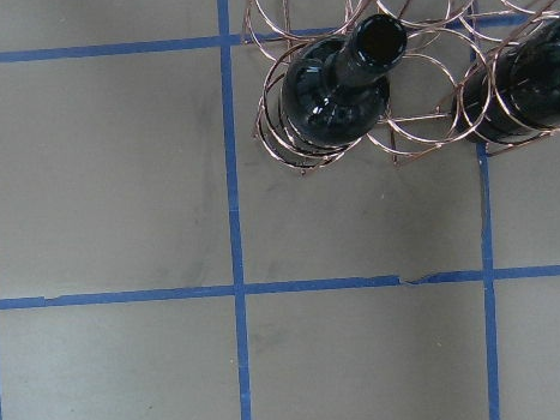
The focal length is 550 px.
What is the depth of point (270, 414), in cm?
53.9
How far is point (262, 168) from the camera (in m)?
0.53
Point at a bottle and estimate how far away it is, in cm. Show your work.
Pixel: (336, 94)
Opposite edges: (326, 38), (369, 129)
Size in the image = sqrt((369 - 326)^2 + (129 - 38)^2) = 101 px
True size: about 6.5 cm
Distance = focal length * true size / size in the image = 550 * 6.5 / 101 = 35.4 cm
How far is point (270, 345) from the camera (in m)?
0.54
